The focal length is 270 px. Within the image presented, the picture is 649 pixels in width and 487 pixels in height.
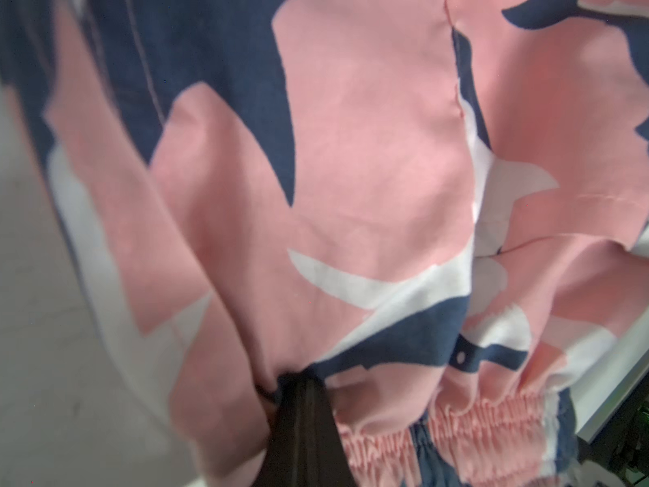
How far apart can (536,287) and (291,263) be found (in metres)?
0.09

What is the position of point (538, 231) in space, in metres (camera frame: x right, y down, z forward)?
(0.078, -0.004, 0.103)

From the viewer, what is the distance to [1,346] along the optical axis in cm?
5.5

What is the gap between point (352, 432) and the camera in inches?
3.68

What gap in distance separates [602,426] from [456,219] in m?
0.36

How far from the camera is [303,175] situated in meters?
0.07

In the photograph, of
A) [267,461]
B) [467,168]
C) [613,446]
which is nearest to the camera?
[267,461]

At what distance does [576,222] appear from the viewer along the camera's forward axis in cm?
10.2

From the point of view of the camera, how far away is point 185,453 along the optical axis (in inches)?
3.05

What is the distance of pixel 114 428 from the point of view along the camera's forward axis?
6.7cm

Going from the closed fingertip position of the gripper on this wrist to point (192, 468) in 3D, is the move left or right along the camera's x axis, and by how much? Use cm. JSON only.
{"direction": "left", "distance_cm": 3.4}

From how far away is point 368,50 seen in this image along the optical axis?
0.237 ft

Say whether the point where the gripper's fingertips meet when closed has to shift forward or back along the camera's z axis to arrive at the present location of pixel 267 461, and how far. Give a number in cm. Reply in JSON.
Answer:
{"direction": "back", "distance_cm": 3.4}

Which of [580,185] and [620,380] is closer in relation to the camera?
[580,185]

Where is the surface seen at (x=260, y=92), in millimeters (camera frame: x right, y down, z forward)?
(-15, -33, 63)

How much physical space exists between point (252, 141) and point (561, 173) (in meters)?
0.11

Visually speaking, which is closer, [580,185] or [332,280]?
[332,280]

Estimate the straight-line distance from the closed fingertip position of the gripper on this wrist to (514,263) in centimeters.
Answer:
8.6

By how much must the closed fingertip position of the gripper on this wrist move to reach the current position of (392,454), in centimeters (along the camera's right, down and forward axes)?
(3.0, 2.4, 0.8)

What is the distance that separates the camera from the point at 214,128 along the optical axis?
0.200 feet

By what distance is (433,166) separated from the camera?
0.270 ft

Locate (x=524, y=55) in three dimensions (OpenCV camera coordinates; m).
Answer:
(0.074, -0.066, 0.105)

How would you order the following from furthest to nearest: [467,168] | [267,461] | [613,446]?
[613,446] → [467,168] → [267,461]

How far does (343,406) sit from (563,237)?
3.78 inches

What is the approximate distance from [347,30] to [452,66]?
0.131 ft

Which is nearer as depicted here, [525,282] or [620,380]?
[525,282]

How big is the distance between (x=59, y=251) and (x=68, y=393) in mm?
31
